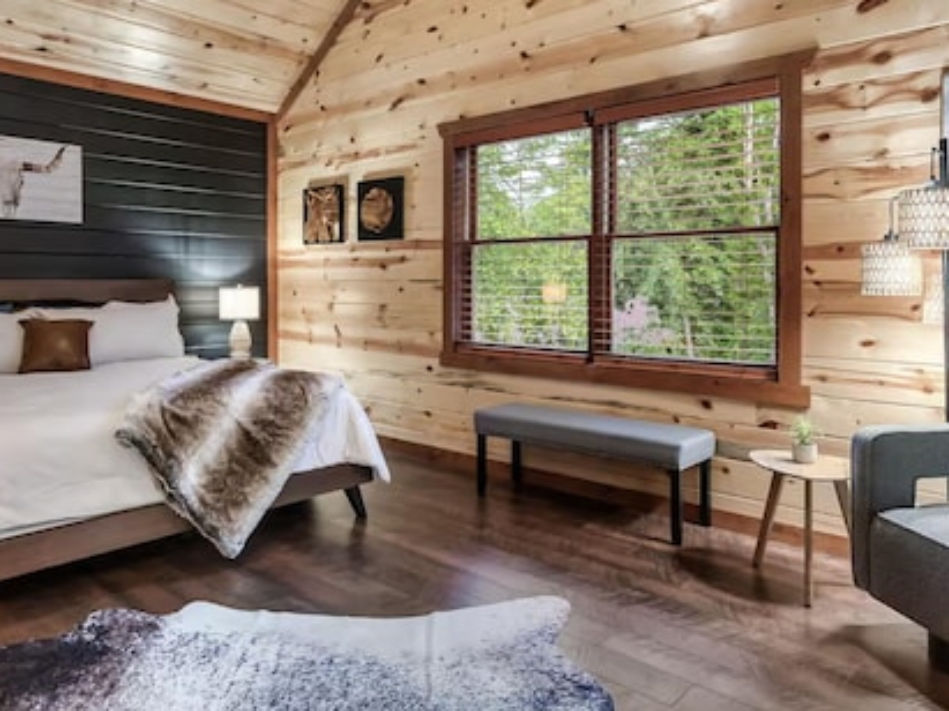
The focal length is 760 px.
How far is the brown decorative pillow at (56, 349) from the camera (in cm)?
391.2
